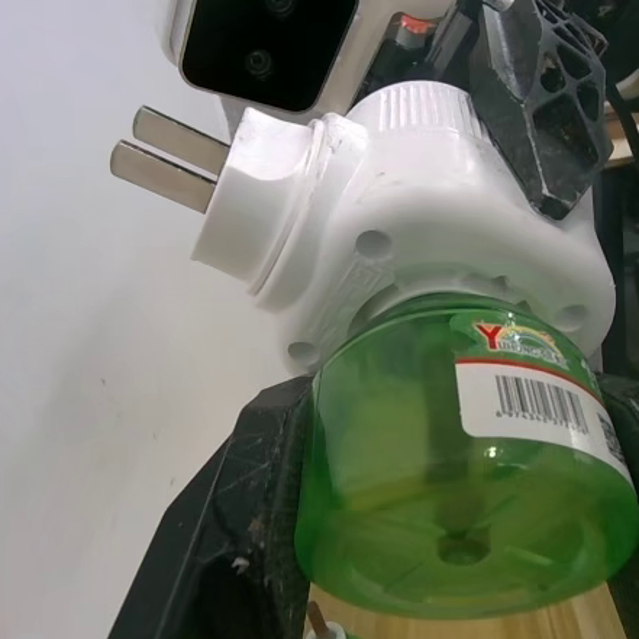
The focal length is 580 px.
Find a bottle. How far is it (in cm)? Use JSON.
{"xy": [471, 480], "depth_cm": 6.1}
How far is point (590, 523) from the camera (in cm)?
6.6
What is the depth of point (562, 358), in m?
0.074
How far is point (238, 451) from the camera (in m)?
0.072
